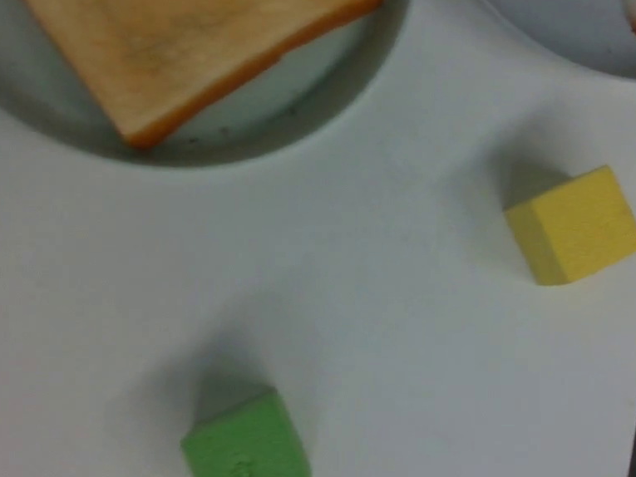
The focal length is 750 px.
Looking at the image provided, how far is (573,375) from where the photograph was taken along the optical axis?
0.30 m

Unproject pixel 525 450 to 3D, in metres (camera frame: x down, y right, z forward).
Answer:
(0.087, 0.085, 0.300)

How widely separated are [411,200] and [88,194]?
0.13 m

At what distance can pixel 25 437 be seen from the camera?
0.30 meters

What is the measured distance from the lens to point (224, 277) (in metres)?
0.30

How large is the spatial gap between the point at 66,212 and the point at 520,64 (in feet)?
0.63

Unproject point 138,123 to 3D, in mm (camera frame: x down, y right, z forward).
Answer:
(-42, -65, 284)

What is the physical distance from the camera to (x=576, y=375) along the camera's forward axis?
0.30 m

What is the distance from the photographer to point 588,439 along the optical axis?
0.30m

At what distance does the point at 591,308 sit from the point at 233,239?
5.93 inches

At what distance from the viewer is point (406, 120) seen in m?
0.31

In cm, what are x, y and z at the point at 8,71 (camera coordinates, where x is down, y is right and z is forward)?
(-6.2, -11.4, 29.5)

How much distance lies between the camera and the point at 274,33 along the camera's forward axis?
28.7 centimetres

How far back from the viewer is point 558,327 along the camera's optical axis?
304 millimetres

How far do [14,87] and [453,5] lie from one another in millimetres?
174

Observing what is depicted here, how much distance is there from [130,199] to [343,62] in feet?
0.33

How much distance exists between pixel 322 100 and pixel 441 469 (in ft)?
0.51

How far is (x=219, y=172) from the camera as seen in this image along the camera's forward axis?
0.31m
